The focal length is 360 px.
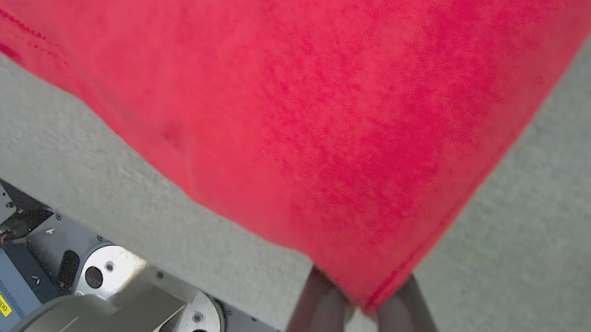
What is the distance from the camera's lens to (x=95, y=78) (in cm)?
14.2

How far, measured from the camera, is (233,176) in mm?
133

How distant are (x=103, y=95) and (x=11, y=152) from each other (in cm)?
6.2

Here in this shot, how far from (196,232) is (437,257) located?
96mm

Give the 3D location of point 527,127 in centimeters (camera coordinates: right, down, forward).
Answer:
(7.3, -1.3, 10.3)

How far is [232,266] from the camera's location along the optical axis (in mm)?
150

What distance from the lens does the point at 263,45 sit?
12.2 centimetres

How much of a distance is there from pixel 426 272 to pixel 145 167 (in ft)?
0.381

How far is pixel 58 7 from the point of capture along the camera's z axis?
138mm

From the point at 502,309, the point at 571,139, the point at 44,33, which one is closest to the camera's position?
the point at 571,139

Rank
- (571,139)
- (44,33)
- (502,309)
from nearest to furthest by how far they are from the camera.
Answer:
(571,139) < (502,309) < (44,33)

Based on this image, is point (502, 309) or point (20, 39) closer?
point (502, 309)

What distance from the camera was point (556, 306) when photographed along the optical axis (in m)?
0.113

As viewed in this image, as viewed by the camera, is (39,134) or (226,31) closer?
(226,31)

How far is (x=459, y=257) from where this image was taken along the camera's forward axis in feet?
0.390

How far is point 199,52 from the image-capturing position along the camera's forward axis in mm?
129

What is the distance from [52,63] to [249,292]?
0.379ft

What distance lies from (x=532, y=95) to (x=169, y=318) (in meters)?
0.324

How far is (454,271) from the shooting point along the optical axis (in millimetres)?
121

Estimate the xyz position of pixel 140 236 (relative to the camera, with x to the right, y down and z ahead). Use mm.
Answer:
(-64, 30, 160)

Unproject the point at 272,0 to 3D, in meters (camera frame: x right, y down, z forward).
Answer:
(-0.007, -0.052, 0.119)

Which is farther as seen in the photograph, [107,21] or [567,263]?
[107,21]

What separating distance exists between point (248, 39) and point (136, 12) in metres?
0.040
